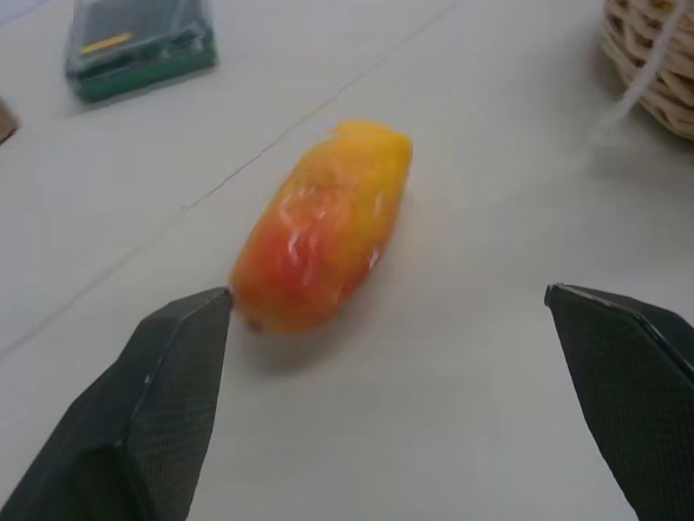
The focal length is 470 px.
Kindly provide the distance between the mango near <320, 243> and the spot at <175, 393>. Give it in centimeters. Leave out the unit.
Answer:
11.9
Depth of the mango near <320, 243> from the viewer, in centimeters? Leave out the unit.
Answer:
18.1
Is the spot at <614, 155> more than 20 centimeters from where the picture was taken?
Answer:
yes
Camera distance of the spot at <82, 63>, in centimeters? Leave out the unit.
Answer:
35.7
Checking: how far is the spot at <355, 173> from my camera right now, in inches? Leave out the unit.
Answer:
7.9
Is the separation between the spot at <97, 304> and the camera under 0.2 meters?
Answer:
no
